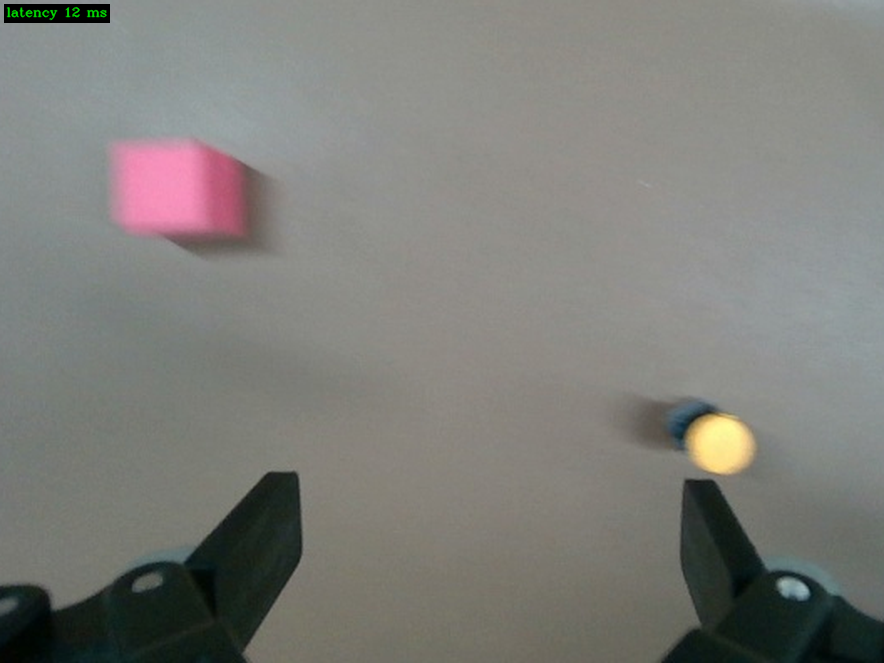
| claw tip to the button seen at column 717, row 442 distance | 30.1 cm |
